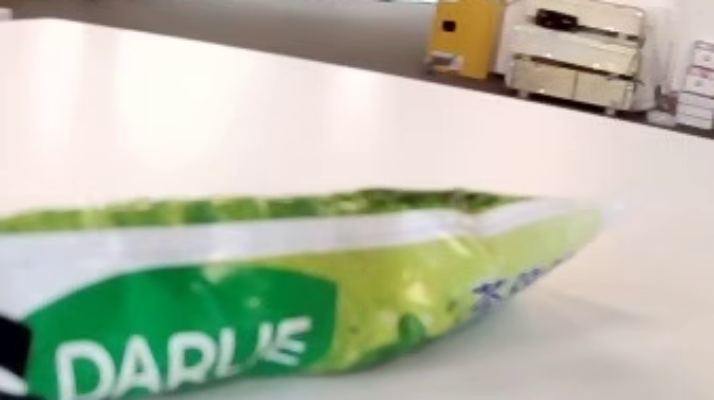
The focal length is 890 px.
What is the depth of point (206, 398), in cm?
13.0
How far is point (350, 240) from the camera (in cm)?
13.9
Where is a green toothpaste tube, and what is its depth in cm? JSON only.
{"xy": [32, 312], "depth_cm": 10.6}
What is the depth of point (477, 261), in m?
0.155
